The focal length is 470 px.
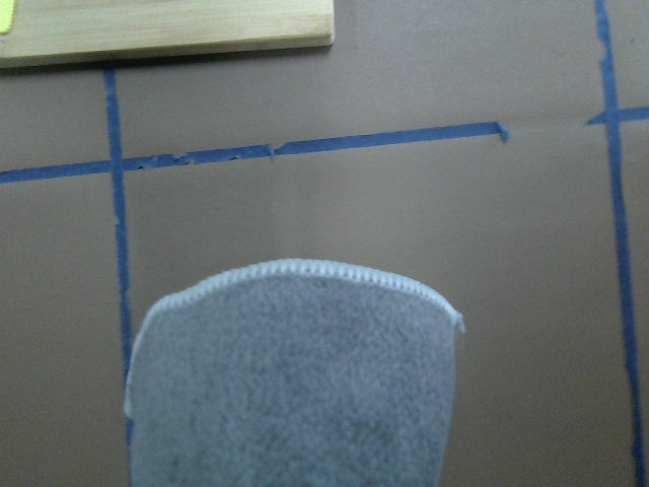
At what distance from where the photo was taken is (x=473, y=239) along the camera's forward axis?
1.262 ft

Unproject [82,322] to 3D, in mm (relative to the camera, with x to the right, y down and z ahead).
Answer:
(-202, 66, 388)

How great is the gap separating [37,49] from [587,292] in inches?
19.24

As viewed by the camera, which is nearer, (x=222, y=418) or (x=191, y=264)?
(x=222, y=418)

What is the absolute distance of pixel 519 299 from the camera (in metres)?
0.383

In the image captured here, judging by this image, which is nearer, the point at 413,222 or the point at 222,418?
the point at 222,418

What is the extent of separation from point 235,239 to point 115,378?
15.2 centimetres

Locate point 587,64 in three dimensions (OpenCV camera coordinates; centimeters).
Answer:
(21.6, -14.6, 38.5)

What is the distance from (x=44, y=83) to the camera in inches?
15.43

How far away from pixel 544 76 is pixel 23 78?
434 millimetres

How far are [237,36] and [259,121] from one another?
0.223 ft

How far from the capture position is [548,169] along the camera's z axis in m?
0.384

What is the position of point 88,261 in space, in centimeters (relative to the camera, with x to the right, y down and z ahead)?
(-19.7, 1.6, 38.9)

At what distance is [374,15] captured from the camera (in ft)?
1.280

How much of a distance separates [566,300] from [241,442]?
1.087 feet

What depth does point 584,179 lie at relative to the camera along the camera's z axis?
1.258 feet

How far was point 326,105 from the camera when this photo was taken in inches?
15.31

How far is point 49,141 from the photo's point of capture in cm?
39.1

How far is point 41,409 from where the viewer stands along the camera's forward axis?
0.387 m

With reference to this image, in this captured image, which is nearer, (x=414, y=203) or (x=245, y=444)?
(x=245, y=444)

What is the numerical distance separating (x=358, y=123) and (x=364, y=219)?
80mm
